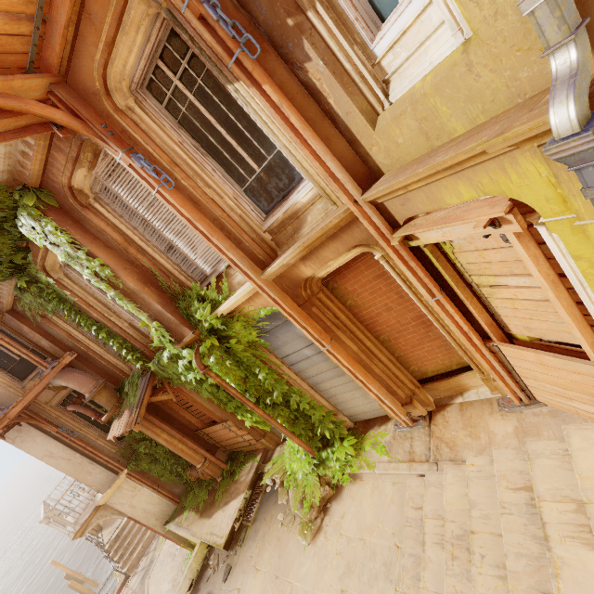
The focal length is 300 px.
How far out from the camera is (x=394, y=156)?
333 cm

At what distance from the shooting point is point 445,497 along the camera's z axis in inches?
180

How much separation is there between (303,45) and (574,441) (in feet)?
16.7

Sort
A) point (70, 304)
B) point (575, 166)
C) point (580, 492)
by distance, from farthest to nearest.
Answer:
point (70, 304) > point (580, 492) > point (575, 166)

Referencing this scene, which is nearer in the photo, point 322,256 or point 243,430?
point 322,256

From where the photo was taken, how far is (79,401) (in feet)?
31.4

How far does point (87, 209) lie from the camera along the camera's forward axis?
5633mm

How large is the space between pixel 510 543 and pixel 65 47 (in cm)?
809

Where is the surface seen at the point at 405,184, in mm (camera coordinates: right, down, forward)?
(1120, -1168, 3076)

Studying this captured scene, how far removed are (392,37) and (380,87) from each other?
0.39 meters

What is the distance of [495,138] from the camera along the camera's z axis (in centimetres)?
203

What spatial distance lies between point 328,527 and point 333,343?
159 inches

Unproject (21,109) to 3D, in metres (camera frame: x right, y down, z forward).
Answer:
(-3.38, -2.31, 3.65)

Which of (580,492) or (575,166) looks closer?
(575,166)

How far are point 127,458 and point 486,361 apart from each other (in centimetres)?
1214

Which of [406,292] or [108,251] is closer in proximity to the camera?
[406,292]

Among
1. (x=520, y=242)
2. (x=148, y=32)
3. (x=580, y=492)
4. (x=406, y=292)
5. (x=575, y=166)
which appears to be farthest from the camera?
(x=406, y=292)

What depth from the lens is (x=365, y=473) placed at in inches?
259

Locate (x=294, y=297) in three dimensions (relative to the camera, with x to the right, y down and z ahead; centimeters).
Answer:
(-4, 1, 540)

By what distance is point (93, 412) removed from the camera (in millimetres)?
8836

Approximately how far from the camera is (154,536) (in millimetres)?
15328

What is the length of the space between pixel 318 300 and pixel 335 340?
2.97ft

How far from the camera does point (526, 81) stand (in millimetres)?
2037
